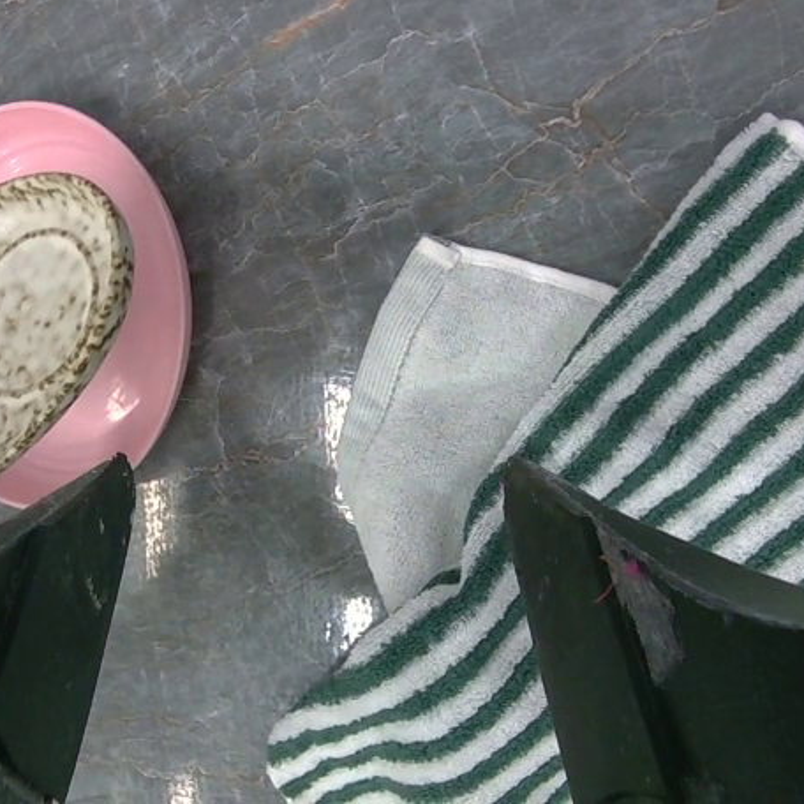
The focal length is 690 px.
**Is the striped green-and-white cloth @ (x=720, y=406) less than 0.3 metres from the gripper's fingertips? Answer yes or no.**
Yes.

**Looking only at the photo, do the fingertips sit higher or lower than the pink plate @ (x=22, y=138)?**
Lower.

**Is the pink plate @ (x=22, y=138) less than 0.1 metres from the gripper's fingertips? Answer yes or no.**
No.

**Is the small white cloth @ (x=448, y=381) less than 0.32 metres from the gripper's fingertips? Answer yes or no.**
Yes.

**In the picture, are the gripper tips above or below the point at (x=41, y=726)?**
Above.

